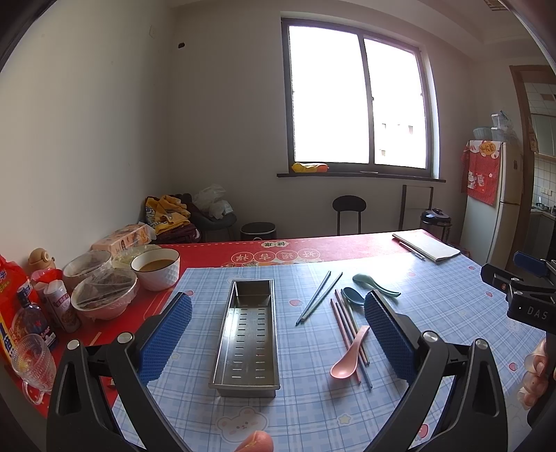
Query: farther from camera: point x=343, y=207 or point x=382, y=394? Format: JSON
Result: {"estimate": "point x=343, y=207"}
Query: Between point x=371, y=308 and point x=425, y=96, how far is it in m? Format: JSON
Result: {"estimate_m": 2.31}
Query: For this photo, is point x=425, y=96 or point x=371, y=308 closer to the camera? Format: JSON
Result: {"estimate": "point x=371, y=308"}
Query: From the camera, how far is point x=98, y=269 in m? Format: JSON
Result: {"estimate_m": 0.43}
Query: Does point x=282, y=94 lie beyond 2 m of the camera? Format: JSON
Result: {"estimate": false}
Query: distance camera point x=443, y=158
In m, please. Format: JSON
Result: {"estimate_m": 1.45}
